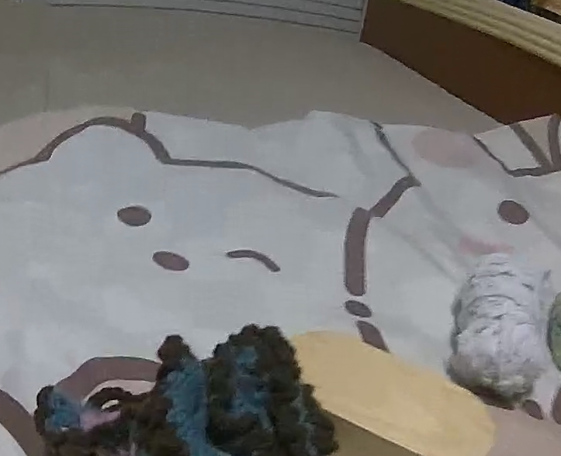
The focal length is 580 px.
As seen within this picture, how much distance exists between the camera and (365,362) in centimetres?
21.8

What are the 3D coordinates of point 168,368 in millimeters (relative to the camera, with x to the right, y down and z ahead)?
(-30, 38, 150)

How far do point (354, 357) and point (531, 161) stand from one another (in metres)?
0.34

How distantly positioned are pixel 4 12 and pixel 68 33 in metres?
0.17

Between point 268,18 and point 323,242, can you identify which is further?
point 268,18

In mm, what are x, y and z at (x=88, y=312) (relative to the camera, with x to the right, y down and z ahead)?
(-82, 35, 238)

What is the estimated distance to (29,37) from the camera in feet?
2.27

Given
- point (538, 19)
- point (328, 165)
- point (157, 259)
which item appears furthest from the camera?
point (538, 19)

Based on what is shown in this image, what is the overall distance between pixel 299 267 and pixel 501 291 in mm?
104

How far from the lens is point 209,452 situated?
0.14m

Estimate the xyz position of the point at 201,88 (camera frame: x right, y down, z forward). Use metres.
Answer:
(-0.076, -0.143, 0.574)

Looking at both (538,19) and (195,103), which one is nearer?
(195,103)

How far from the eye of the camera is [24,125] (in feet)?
1.31

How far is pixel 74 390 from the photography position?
19.8cm

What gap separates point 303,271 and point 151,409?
0.17 metres

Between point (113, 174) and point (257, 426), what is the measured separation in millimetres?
241

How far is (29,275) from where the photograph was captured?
0.832 ft

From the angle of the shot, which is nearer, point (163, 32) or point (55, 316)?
point (55, 316)

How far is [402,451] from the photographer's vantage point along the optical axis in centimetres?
18.7

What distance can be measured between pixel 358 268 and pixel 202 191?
0.11 metres

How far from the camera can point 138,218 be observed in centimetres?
31.4

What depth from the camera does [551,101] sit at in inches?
21.86

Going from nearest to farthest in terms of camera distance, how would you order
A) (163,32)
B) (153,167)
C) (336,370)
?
(336,370), (153,167), (163,32)
